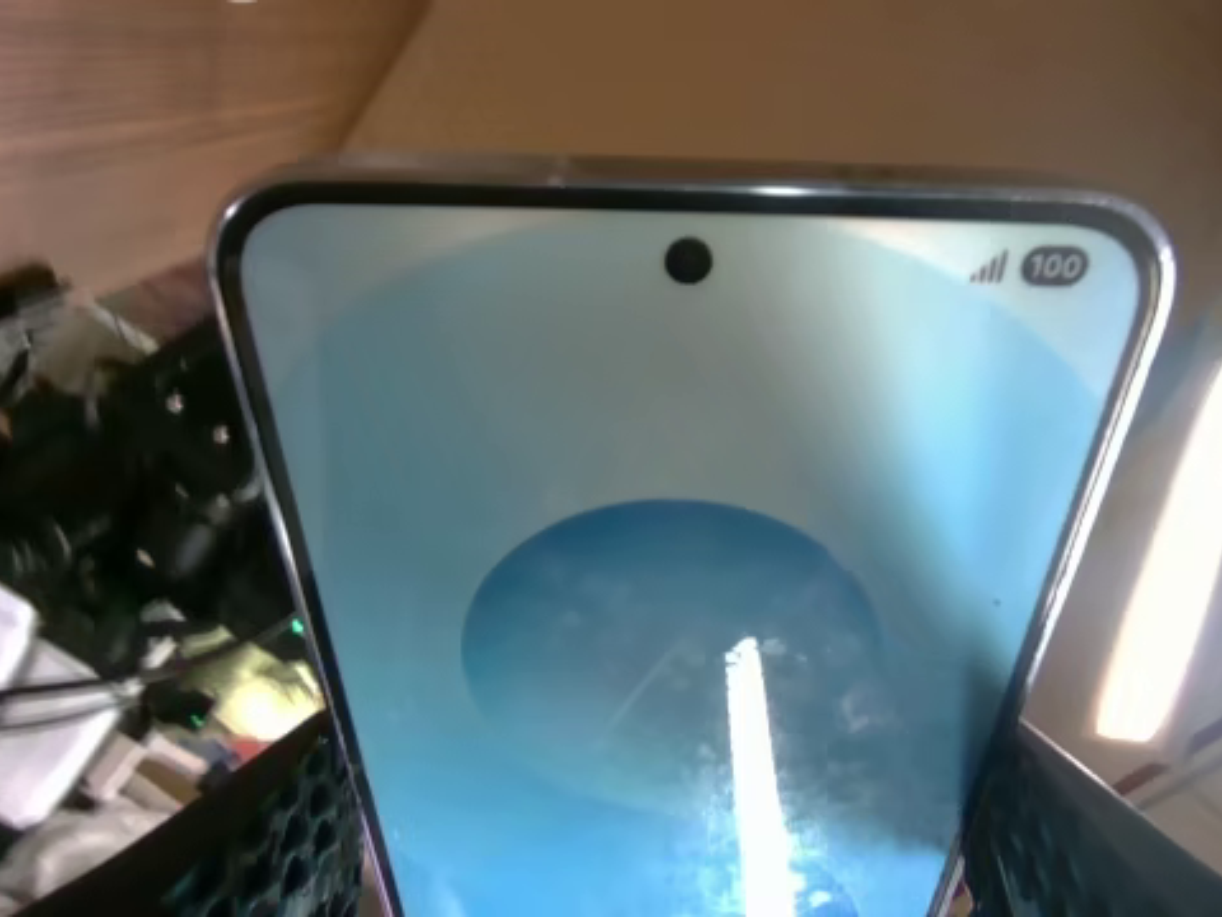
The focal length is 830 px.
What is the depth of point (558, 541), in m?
0.07
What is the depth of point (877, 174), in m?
0.06
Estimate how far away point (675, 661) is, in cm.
7.8
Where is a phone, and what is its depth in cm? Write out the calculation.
Position in the image: (691, 411)
Edges: (283, 538), (1083, 538)
Span in the image = 1083 - 283 = 800 px
Real span ≈ 7.0 cm
Depth = focal length × real span / span in the image = 830 × 7.0 / 800 = 7.3 cm
